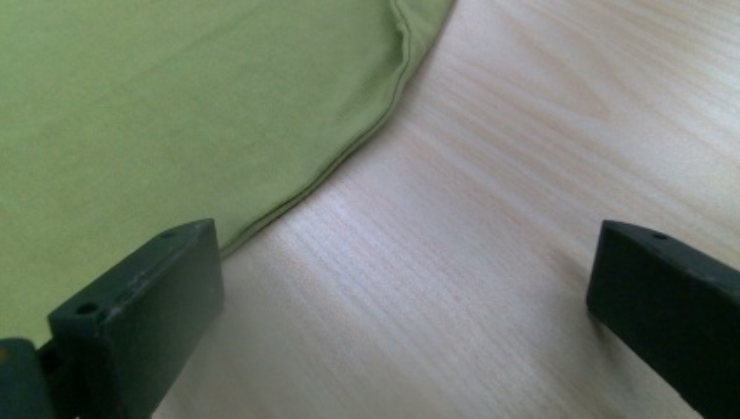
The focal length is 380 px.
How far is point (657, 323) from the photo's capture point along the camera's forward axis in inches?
2.67

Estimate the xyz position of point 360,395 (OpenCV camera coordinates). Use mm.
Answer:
(-2, 43, 87)

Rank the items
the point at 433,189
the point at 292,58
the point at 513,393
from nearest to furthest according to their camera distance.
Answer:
1. the point at 513,393
2. the point at 433,189
3. the point at 292,58

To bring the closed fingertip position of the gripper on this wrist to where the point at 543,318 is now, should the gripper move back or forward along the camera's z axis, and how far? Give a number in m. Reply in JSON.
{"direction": "back", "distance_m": 0.017}

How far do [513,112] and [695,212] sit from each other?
5.9cm

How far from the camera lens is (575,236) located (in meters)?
0.105

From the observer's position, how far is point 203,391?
87 millimetres

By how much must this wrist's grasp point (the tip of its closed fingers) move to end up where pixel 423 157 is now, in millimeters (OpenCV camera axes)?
(8, -22, 5)

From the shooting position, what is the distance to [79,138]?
12.0 centimetres

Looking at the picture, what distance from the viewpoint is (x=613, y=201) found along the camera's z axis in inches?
4.34

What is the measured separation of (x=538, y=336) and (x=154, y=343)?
0.274 ft

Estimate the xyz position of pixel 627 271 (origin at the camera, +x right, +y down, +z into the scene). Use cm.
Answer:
(5.0, 1.2, 7.4)

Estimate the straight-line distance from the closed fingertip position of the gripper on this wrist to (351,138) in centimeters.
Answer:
3.2

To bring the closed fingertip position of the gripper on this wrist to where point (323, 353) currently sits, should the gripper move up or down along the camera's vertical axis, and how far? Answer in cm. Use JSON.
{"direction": "down", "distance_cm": 2.8}

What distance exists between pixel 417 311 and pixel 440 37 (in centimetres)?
10.2

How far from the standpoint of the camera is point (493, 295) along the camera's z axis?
9.8 cm

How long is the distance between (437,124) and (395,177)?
2.4 cm

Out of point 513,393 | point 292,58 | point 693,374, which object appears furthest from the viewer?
point 292,58

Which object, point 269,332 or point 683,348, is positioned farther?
point 269,332

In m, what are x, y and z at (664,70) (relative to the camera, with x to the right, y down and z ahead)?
(0.105, -0.049, 0.134)

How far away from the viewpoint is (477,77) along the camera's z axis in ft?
0.434

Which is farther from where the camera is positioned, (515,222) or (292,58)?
(292,58)

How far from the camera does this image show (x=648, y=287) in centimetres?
6.9

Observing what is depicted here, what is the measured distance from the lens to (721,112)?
0.411ft

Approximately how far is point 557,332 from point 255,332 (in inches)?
2.94

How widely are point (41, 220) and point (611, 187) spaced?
0.165 m
